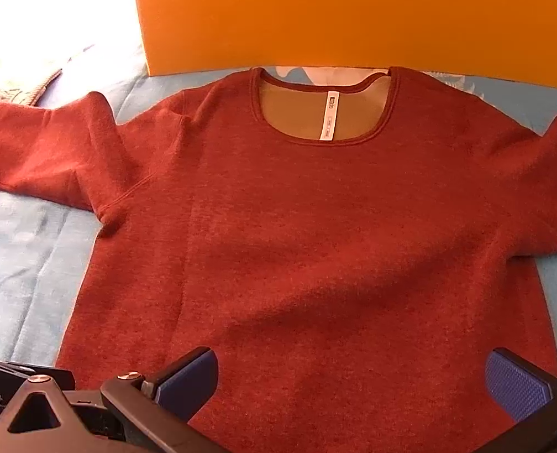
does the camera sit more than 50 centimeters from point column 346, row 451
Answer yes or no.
no
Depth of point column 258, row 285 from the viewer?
around 31.8 centimeters
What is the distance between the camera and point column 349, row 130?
around 40.6 centimeters
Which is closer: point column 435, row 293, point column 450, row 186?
point column 435, row 293
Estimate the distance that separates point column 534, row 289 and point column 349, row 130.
around 23.4 centimeters
